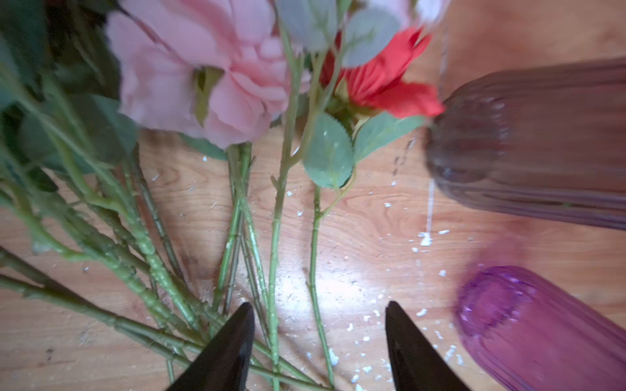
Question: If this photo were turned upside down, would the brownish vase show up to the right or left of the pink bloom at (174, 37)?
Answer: Left.

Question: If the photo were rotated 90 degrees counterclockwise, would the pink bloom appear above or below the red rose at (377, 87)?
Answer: Below.

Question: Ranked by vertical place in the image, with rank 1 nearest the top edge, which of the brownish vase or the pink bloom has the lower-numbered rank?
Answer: The pink bloom.

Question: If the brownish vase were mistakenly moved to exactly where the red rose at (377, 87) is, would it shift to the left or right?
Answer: Left.

